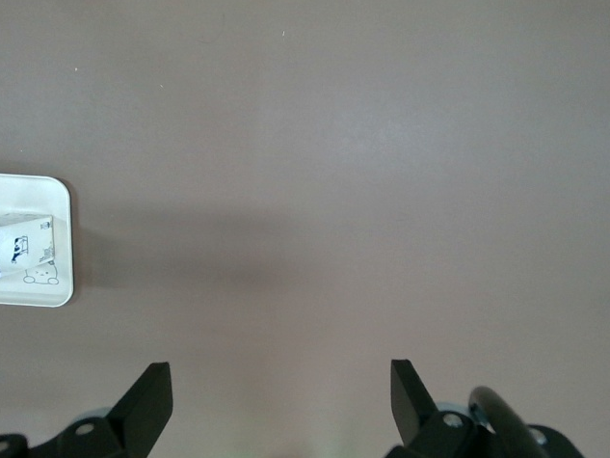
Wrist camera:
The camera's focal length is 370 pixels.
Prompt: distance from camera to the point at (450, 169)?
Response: Around 58.5 centimeters.

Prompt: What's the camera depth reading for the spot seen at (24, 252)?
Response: Close to 55.4 centimeters.

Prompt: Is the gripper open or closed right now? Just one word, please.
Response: Open

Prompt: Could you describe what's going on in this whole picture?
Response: The camera looks down on a mostly bare, plain greyish-brown surface. At the left edge, partly out of view, is a white tray with a cartoon animal drawing, and a white item with small dark printing rests on it. Two black gripper fingers reach in from the bottom, spread apart with nothing between them.

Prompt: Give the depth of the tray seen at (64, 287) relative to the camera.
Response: The tray seen at (64, 287) sits about 62.8 centimeters away.

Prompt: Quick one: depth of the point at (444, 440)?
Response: Roughly 9.6 centimeters.

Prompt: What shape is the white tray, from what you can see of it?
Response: Rectangular with rounded corners

